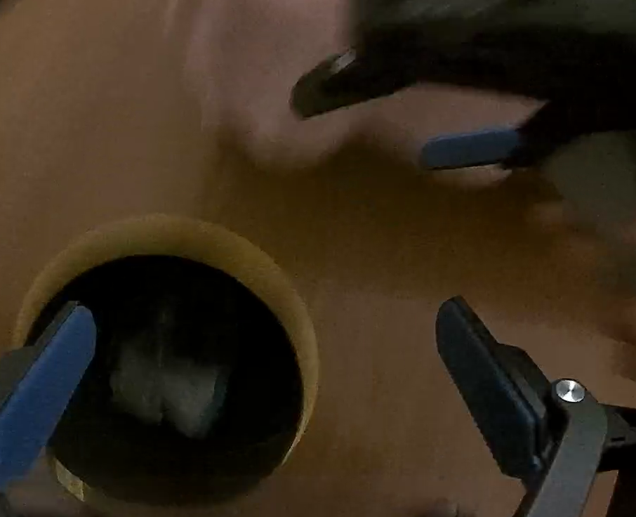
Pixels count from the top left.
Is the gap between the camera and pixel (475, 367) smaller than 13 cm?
Yes.
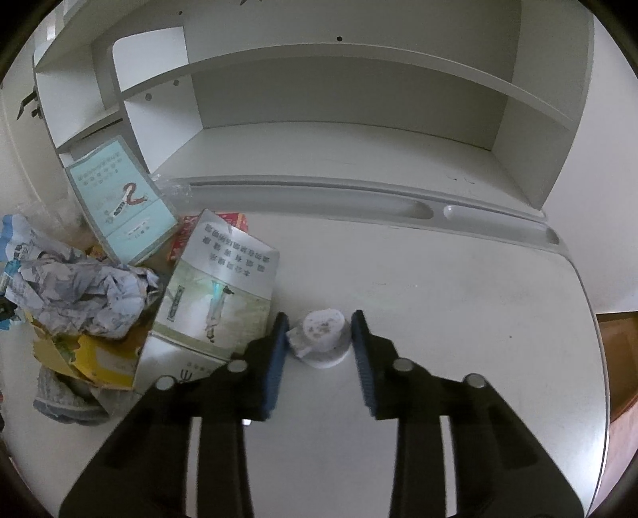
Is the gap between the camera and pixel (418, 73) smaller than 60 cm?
Yes.
